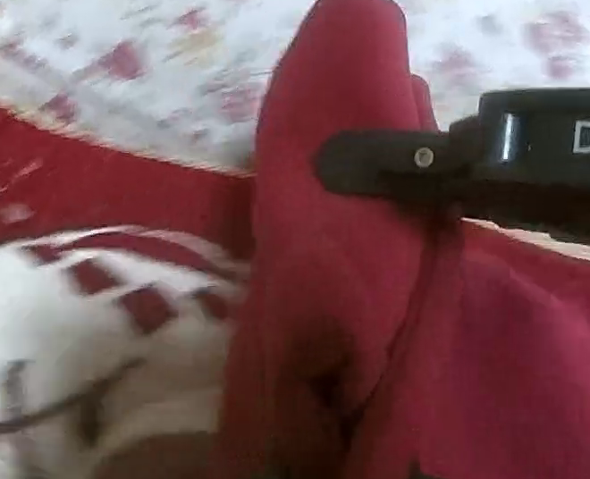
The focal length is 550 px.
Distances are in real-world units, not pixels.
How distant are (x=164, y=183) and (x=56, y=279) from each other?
0.356ft

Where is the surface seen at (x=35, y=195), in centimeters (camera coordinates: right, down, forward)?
(-14.0, -2.6, 27.3)

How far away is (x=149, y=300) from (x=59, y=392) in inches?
2.56

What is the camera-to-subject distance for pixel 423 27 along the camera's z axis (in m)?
0.352

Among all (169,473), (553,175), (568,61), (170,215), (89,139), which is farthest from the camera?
(568,61)

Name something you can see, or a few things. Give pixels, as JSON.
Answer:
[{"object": "dark red garment", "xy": [439, 346]}]

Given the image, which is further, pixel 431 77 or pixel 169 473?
pixel 431 77

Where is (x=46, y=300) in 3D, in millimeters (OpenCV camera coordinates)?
(-108, 24, 221)

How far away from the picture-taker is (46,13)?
299 mm

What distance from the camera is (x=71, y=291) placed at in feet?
0.754

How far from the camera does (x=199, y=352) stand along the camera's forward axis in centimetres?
23.2

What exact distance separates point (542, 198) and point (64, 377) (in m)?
0.180

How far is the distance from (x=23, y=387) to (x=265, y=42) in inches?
9.75

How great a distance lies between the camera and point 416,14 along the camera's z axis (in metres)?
0.348

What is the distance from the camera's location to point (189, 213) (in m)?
0.309

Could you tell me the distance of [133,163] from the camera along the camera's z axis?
328 mm

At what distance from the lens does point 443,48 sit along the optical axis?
359 millimetres

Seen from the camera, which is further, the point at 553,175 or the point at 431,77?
the point at 431,77
